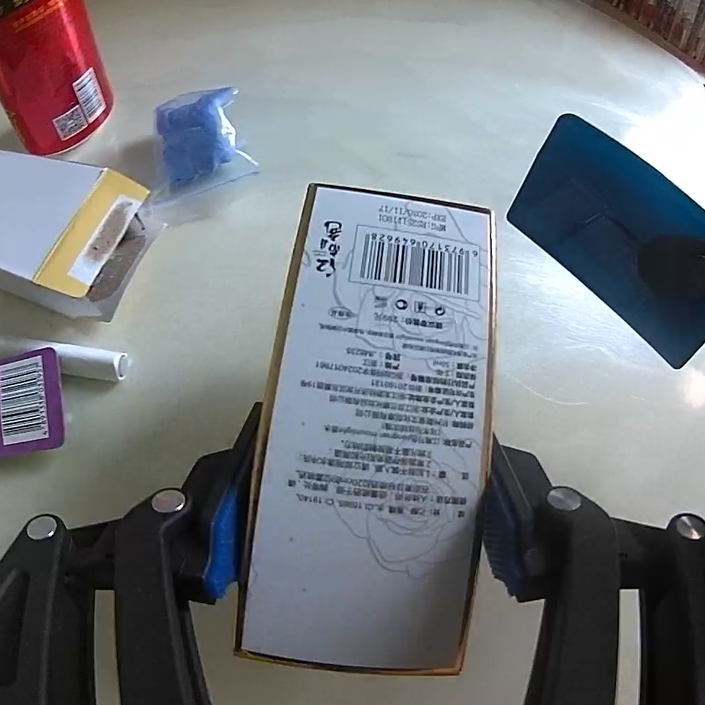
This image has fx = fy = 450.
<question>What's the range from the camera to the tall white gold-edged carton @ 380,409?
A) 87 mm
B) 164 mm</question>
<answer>A</answer>
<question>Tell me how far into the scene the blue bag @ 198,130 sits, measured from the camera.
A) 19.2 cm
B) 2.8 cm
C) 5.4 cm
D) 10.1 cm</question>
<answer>A</answer>
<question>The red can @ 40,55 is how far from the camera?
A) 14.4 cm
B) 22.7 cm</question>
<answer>A</answer>
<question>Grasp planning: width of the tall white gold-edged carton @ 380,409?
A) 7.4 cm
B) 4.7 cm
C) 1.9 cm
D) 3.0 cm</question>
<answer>B</answer>
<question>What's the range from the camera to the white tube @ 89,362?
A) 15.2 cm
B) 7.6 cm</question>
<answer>A</answer>
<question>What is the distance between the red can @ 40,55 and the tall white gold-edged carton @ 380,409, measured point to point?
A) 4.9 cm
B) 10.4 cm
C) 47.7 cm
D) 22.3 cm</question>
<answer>D</answer>
